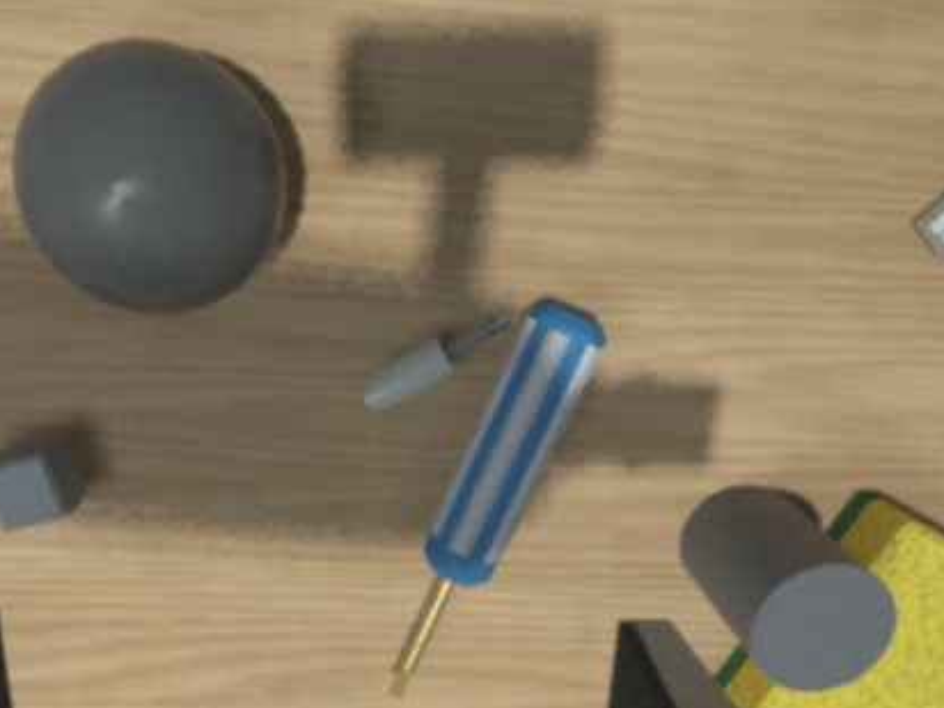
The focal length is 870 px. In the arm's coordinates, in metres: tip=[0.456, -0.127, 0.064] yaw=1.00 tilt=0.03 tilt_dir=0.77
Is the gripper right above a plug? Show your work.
Plug: pixel (422, 367)
Going straight down, the gripper lands at: (336, 413)
Error right in the picture ≈ 0.022 m
Error up in the picture ≈ 0.015 m
Picture right, in the arm's axes = (cos(yaw), sin(yaw)) = (cos(1.00), sin(1.00)) = (0.540, 0.841)
Picture up, in the arm's axes = (-sin(yaw), cos(yaw)) = (-0.841, 0.540)
Move = error right × picture right + error up × picture up = 0.022 × (0.540, 0.841) + 0.015 × (-0.841, 0.540) = (-0.001, 0.027) m
New position = tip + move = (0.456, -0.127) + (-0.001, 0.027) = (0.455, -0.100) m
Length of the move = √((-0.001)² + 0.027²) = 0.027 m
Lined up (within 0.02 m)? 0.027 ≥ 0.02, so no
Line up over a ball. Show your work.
Ball: pixel (147, 177)
Going straight down, the gripper lands at: (336, 413)
Error right in the picture ≈ -0.033 m
Error up in the picture ≈ 0.063 m
Picture right, in the arm's axes = (cos(yaw), sin(yaw)) = (cos(1.00), sin(1.00)) = (0.540, 0.841)
Picture up, in the arm's axes = (-sin(yaw), cos(yaw)) = (-0.841, 0.540)
Move = error right × picture right + error up × picture up = -0.033 × (0.540, 0.841) + 0.063 × (-0.841, 0.540) = (-0.071, 0.006) m
New position = tip + move = (0.456, -0.127) + (-0.071, 0.006) = (0.385, -0.121) m
Length of the move = √((-0.071)² + 0.006²) = 0.071 m
Lined up already (within 0.02 m)? 0.071 ≥ 0.02, so no
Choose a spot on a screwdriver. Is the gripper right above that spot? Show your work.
Screwdriver: pixel (507, 457)
Going straight down, the gripper lands at: (336, 413)
Error right in the picture ≈ 0.044 m
Error up in the picture ≈ -0.004 m
Picture right, in the arm's axes = (cos(yaw), sin(yaw)) = (cos(1.00), sin(1.00)) = (0.540, 0.841)
Picture up, in the arm's axes = (-sin(yaw), cos(yaw)) = (-0.841, 0.540)
Move = error right × picture right + error up × picture up = 0.044 × (0.540, 0.841) + (-0.004) × (-0.841, 0.540) = (0.027, 0.035) m
New position = tip + move = (0.456, -0.127) + (0.027, 0.035) = (0.483, -0.092) m
Length of the move = √(0.027² + 0.035²) = 0.044 m
Lined up (within 0.02 m)? 0.044 ≥ 0.02, so no
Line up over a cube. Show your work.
Cube: pixel (33, 482)
Going straight down, the gripper lands at: (336, 413)
Error right in the picture ≈ -0.077 m
Error up in the picture ≈ -0.014 m
Picture right, in the arm's axes = (cos(yaw), sin(yaw)) = (cos(1.00), sin(1.00)) = (0.540, 0.841)
Picture up, in the arm's axes = (-sin(yaw), cos(yaw)) = (-0.841, 0.540)
Move = error right × picture right + error up × picture up = -0.077 × (0.540, 0.841) + (-0.014) × (-0.841, 0.540) = (-0.030, -0.072) m
New position = tip + move = (0.456, -0.127) + (-0.030, -0.072) = (0.426, -0.199) m
Length of the move = √((-0.030)² + (-0.072)²) = 0.078 m
Lined up already (within 0.02 m)? 0.078 ≥ 0.02, so no
